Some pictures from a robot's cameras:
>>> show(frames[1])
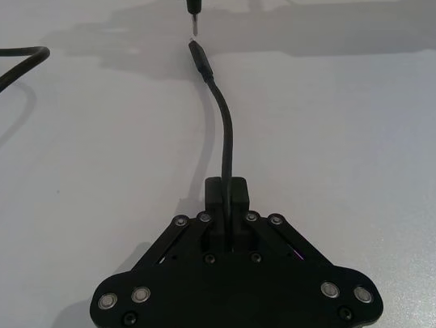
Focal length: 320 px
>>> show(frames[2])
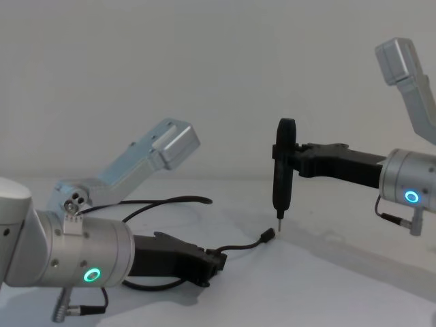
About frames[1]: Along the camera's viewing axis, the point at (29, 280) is 0.161 m out.
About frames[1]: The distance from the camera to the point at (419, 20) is 0.256 m.
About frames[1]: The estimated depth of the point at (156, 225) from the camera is 0.173 m.
